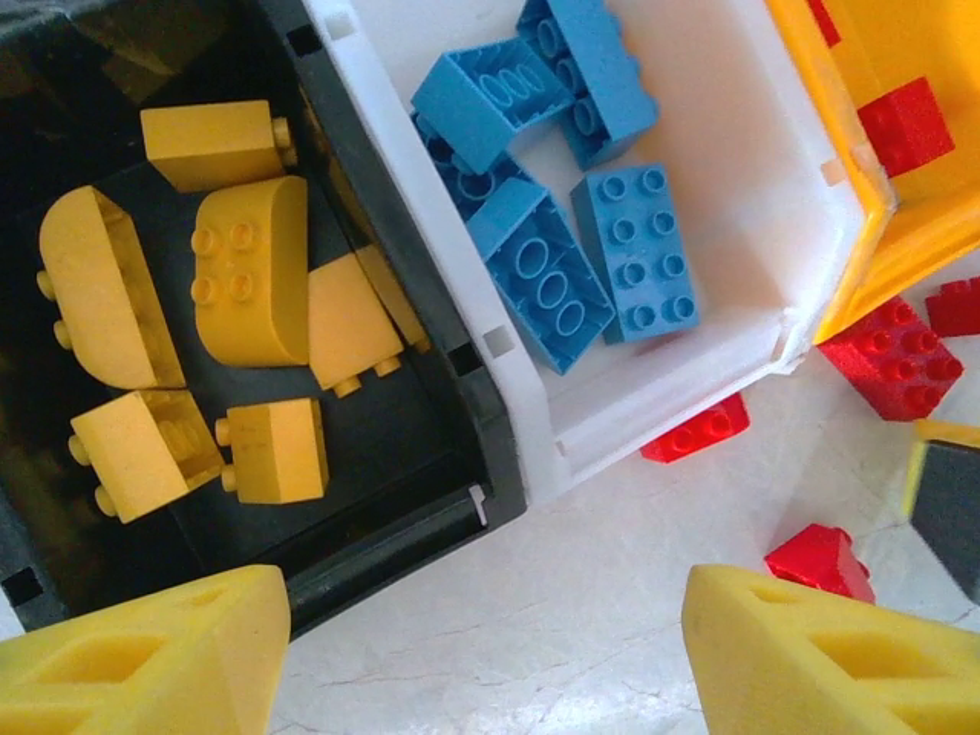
When adding a border on one side to centre the boxed red brick near <904, 123>, which side is left without a border, right or left?
A. right
B. left

B

Moving the white bin near <735, 199> which way, right or left, would make it more off-centre in the picture?
A. left
B. right

B

